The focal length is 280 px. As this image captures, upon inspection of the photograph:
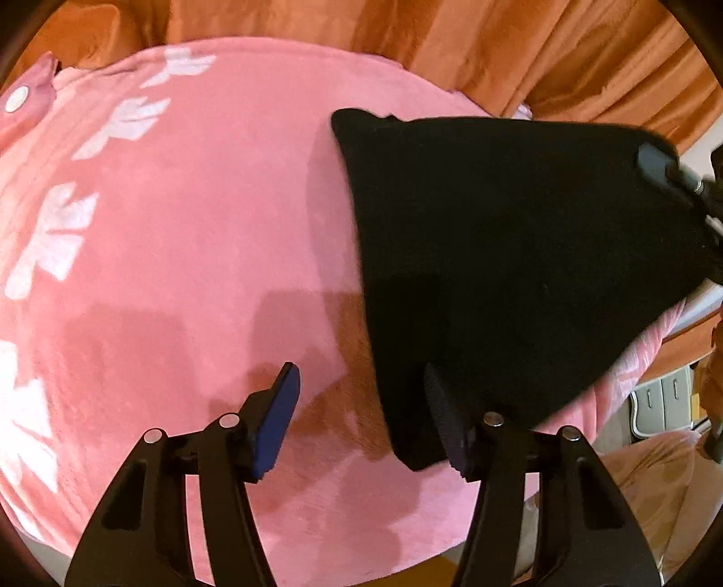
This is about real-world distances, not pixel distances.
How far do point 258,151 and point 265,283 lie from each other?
0.12 m

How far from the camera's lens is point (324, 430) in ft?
0.41

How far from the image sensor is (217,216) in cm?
15.5

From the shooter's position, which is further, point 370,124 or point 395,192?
point 370,124

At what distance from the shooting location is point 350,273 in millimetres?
167

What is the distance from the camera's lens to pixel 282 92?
0.777ft

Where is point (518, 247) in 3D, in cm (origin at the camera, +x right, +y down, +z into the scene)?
(9.1, -2.8, 14.0)

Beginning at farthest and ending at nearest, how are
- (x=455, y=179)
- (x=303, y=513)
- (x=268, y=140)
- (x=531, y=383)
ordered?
(x=268, y=140) → (x=455, y=179) → (x=531, y=383) → (x=303, y=513)

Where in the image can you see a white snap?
[18, 100]

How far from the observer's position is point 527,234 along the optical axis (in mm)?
139

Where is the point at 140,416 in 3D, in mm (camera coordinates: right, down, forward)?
(-111, 61, 98)

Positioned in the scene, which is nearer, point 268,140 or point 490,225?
point 490,225

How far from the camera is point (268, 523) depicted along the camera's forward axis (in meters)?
0.10

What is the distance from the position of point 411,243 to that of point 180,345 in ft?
0.46

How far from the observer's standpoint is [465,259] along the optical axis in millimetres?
147

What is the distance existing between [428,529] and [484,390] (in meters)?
0.09

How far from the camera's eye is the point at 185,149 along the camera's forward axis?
16.9cm

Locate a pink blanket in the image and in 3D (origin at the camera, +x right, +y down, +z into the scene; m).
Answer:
(181,226), at (-0.113, -0.043, 0.145)

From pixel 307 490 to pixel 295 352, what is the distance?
7.2 centimetres
